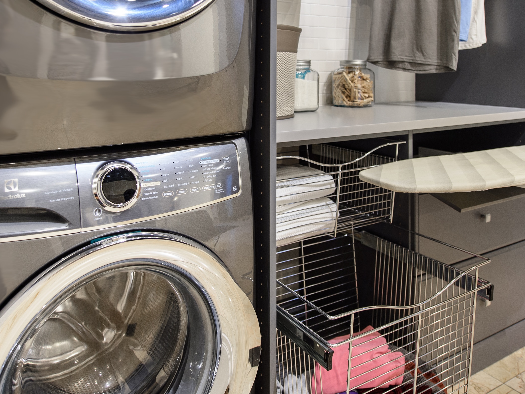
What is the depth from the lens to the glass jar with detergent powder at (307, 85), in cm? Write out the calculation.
Edge pixels: (306, 59), (306, 111)
True size across the line of sight ≈ 20.2 cm
Apparent size = 111 - 59 = 52 px
Focal length ≈ 430 px
Distance = focal length × true size / apparent size = 430 × 20.2 / 52 = 167.0 cm
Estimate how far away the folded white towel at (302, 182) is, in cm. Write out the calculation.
Edge pixels: (276, 185), (335, 185)
True size across the line of sight ≈ 19.0 cm
Apparent size = 335 - 276 = 59 px
Distance = focal length × true size / apparent size = 430 × 19.0 / 59 = 138.5 cm
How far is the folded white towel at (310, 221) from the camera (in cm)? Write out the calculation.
Edge pixels: (276, 226), (336, 213)
True size across the line of sight ≈ 19.4 cm
Apparent size = √((336 - 276)² + (226 - 213)²) = 61 px
Distance = focal length × true size / apparent size = 430 × 19.4 / 61 = 136.8 cm
